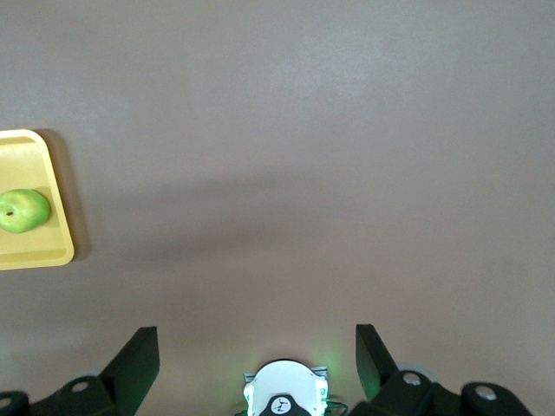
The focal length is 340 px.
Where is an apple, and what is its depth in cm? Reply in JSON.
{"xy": [23, 211], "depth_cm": 59.0}
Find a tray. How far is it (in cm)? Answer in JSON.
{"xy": [42, 253], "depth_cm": 67.2}
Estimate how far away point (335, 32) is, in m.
0.563
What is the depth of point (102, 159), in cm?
63.0
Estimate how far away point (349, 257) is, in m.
0.673
